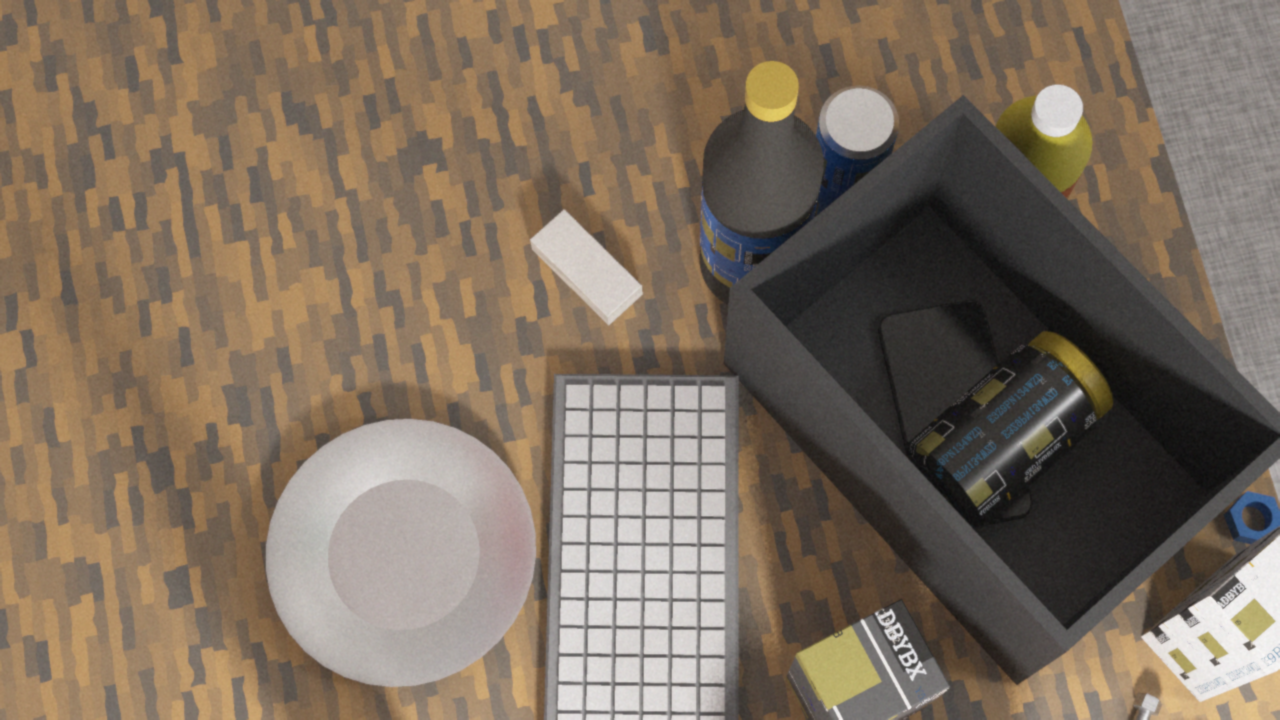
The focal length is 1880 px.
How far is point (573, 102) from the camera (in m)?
1.401
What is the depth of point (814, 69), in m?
1.405
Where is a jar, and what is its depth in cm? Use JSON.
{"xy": [1011, 427], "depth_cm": 123.5}
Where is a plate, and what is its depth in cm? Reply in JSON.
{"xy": [400, 552], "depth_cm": 130.4}
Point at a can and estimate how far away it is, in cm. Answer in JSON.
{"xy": [853, 138], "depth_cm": 124.5}
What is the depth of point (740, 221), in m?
1.187
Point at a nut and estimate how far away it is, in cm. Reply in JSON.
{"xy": [1258, 503], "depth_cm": 129.4}
